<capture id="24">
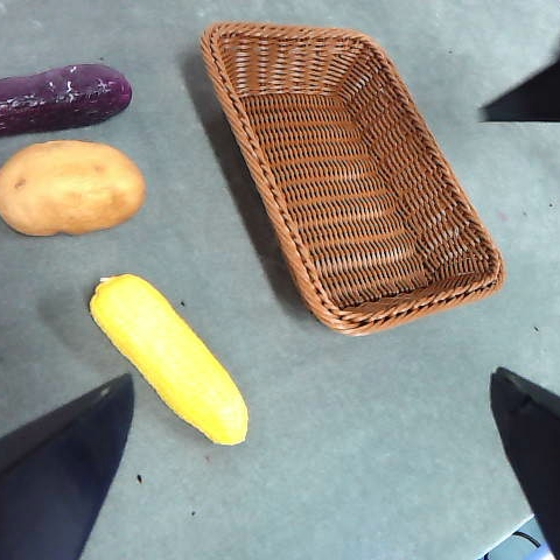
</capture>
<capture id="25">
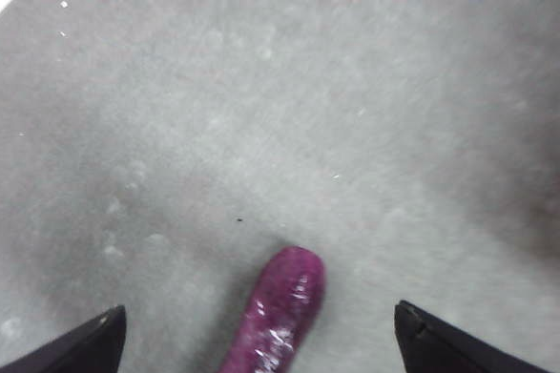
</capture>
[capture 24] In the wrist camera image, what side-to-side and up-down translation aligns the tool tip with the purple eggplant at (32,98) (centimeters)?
The move is 20.4 cm left and 6.1 cm up.
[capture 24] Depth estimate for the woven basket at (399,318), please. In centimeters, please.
Close to 38.3 cm.
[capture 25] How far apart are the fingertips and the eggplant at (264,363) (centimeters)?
11.4 cm from the fingertips.
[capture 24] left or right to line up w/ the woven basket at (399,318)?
It's right for the woven basket at (399,318).
